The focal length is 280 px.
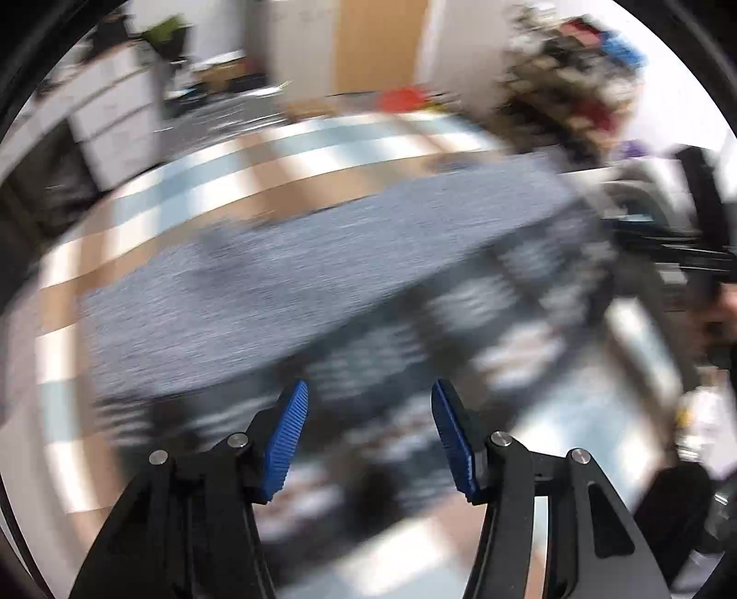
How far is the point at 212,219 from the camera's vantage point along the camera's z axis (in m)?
0.303

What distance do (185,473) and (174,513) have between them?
0.016 m

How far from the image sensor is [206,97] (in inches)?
25.65

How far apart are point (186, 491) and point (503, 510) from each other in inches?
3.33

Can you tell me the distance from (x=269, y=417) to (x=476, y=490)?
0.233 feet

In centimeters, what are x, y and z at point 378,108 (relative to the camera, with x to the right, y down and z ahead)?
(7.1, -112.5, 125.6)

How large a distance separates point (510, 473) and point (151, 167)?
1.480 m

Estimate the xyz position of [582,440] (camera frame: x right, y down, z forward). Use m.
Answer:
(0.224, 0.130, 0.208)

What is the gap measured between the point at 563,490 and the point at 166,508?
0.105 m

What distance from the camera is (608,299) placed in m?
0.288

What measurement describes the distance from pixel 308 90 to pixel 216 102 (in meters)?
0.466

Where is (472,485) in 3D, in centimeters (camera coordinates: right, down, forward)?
(2.9, 4.7, 6.3)

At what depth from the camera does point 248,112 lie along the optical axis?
0.769m

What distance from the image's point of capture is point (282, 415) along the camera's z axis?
3.64 inches

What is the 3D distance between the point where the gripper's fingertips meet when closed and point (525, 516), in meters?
0.094

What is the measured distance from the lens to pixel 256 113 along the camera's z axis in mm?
793

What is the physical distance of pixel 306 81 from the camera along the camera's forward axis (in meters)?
0.915

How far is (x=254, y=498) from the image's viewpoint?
0.202ft

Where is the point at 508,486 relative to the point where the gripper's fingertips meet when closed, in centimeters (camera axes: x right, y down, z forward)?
(3.6, 0.8, -7.6)

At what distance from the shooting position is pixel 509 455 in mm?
66
